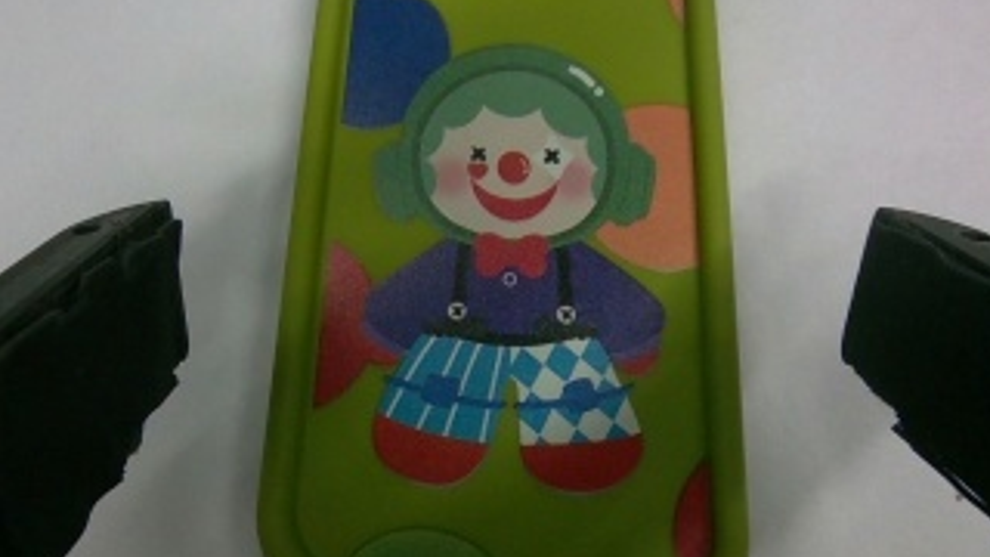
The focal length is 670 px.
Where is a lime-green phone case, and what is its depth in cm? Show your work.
Location: (502, 440)
Edge pixels: (295, 204), (725, 204)
Size in the image = 725 − 295 = 430 px
True size ≈ 7.4 cm
Distance from the camera = focal length × true size ÷ size in the image = 670 × 7.4 ÷ 430 = 11.5 cm
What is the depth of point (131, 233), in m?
0.081
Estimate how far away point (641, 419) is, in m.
0.106
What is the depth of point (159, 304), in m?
0.083
